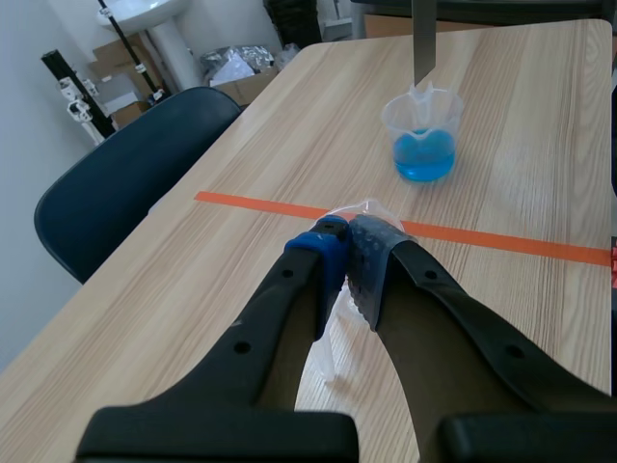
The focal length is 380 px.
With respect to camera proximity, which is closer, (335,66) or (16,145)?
(335,66)

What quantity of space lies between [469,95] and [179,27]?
7.413 feet

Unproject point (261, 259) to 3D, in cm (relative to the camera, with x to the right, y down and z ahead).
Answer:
(-6.2, 2.7, 47.3)

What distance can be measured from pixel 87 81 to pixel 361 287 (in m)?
2.137

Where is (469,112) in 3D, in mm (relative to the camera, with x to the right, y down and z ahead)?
(237, -190, 568)

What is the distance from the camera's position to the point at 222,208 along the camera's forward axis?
1.854 ft

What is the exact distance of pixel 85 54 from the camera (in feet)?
6.799

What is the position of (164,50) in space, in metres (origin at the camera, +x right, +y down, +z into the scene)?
(-0.868, -1.106, 2.213)

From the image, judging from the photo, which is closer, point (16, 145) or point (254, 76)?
point (16, 145)

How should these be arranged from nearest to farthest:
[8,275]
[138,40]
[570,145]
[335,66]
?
[570,145] → [335,66] → [8,275] → [138,40]

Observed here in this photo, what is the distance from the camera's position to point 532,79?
0.583 metres

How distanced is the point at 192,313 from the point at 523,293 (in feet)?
1.160

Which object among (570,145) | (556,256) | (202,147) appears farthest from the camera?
(202,147)

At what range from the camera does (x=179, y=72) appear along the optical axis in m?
2.312

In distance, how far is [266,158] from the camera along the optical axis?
62.5 centimetres

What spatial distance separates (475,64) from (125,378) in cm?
71.5

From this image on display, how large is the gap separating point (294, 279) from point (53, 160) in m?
2.009

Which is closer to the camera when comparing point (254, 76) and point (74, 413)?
point (74, 413)

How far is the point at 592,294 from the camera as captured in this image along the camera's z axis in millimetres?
339

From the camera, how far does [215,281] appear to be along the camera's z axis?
0.469m

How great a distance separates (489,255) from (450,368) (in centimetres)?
36.6

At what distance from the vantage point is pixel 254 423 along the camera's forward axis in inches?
1.54

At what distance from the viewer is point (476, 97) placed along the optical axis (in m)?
0.588
